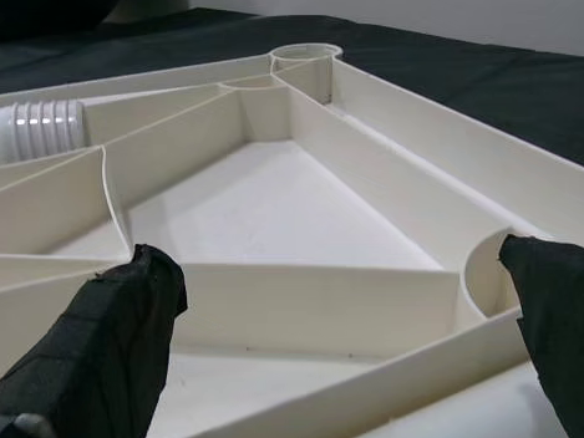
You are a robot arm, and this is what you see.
Please estimate how far point [3, 250] lies from the white tabletop at [282, 203]. Answer in cm. Not visible? Then just say 'none'. ~12.5 centimeters
